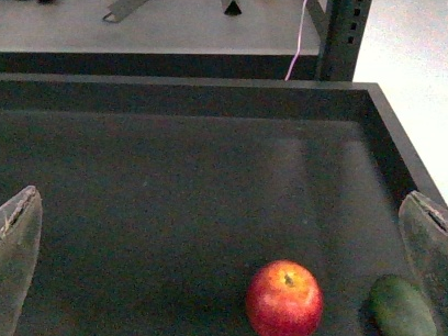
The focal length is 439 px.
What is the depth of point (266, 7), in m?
1.27
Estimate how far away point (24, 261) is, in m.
0.09
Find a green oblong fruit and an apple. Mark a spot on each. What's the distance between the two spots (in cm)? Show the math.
Green oblong fruit: pixel (407, 319), depth ~ 44.4 cm
Apple: pixel (282, 303), depth ~ 44.6 cm
Offset across the image ~ 12.9 cm
Depth offset = 44.6 - 44.4 = 0.2 cm
Straight-line distance = sqrt(offset across the image**2 + depth offset**2) = sqrt(12.9**2 + 0.2**2) = 12.9 cm
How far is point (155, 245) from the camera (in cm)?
58.1
